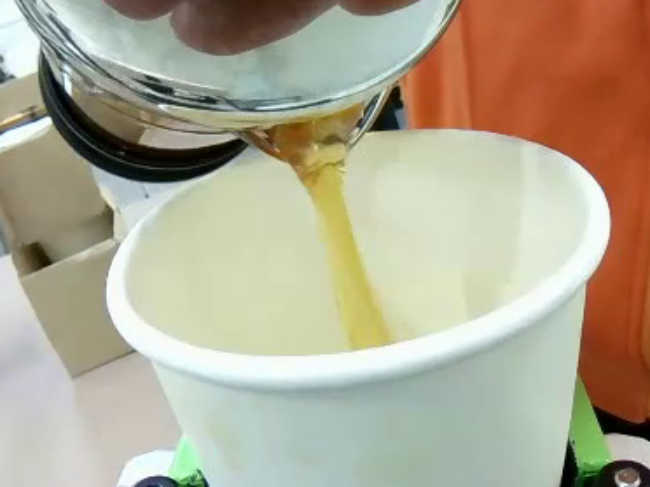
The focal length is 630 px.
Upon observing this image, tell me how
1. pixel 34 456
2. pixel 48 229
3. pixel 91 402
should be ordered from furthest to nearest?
pixel 48 229, pixel 91 402, pixel 34 456

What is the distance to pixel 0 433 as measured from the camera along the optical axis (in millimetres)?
415

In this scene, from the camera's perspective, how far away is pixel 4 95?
470 millimetres

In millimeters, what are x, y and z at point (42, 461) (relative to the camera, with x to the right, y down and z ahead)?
(-187, 144, 377)

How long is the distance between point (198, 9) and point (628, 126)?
22.3 centimetres

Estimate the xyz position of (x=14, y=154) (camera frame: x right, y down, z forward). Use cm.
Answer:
(-25.6, -7.2, 47.9)

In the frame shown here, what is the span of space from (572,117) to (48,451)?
0.378m

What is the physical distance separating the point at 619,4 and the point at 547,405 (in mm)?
221

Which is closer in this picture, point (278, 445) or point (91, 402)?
point (278, 445)

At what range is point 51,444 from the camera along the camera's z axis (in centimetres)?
39.5

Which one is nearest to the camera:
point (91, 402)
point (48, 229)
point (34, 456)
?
point (34, 456)

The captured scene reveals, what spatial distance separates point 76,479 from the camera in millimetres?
356

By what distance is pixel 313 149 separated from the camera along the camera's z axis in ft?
0.409

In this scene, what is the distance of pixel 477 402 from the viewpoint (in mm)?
74

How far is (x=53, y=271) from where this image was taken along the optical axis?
0.439 m

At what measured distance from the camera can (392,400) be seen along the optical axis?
71 mm

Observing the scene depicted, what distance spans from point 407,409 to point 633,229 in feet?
0.801

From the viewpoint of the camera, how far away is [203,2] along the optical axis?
0.099 meters

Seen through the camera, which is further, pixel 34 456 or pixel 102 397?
pixel 102 397

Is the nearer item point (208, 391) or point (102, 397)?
point (208, 391)

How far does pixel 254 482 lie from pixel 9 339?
0.557m

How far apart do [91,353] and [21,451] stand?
0.102 metres

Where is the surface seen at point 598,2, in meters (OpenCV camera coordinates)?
(0.118, -0.105, 0.246)
